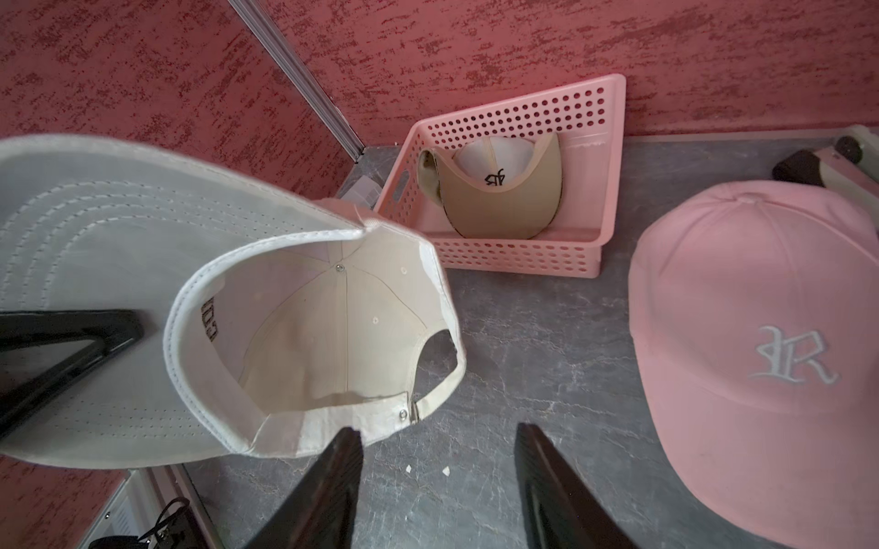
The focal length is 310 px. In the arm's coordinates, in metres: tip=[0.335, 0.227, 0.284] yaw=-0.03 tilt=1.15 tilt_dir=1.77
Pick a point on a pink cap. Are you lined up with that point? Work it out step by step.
Pink cap: at (755, 271)
Going straight down, the gripper lands at: (565, 490)
Error right in the picture ~ 0.173 m
Error up in the picture ~ 0.116 m
Picture right, in the arm's axes = (cos(yaw), sin(yaw)) = (cos(-0.03), sin(-0.03)) = (1.000, -0.030)
Picture up, in the arm's axes = (-sin(yaw), cos(yaw)) = (0.030, 1.000)
Move = error right * picture right + error up * picture up = 0.173 * (1.000, -0.030) + 0.116 * (0.030, 1.000) = (0.176, 0.111) m
Target = tip + move = (0.335, 0.227) + (0.176, 0.111) = (0.511, 0.338) m
Distance to move = sqrt(0.176**2 + 0.111**2) = 0.208 m
Lined up (within 0.02 m)? 0.208 >= 0.02, so no
